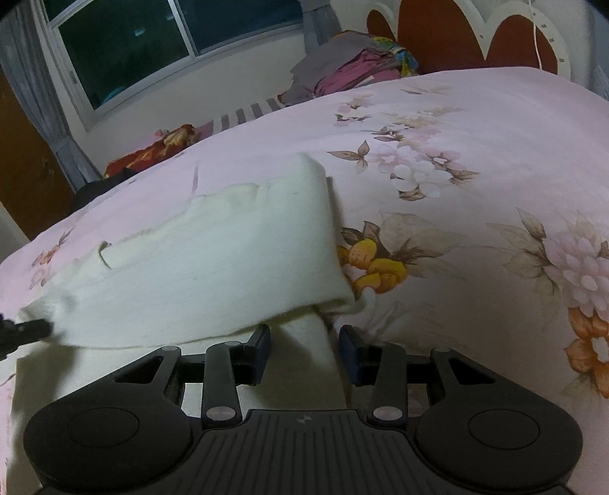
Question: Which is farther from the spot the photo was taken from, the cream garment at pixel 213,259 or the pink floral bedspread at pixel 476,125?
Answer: the pink floral bedspread

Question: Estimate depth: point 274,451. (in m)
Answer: about 0.046 metres

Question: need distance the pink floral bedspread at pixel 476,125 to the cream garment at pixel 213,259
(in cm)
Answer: about 33.6 centimetres

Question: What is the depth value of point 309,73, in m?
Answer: about 1.216 metres

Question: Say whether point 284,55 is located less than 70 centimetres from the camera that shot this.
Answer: no

